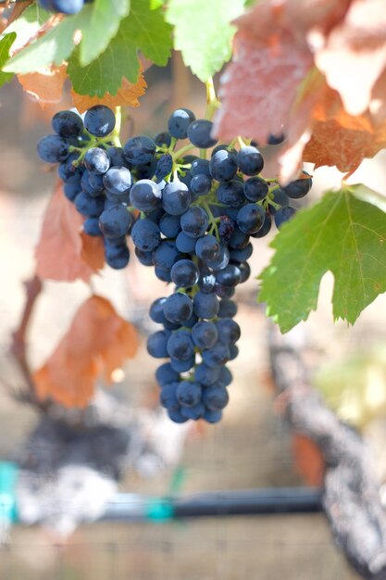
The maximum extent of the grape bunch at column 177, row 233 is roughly 15.7 cm.
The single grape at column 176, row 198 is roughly 1.3 cm across.
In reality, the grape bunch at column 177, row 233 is 10.5 cm wide.
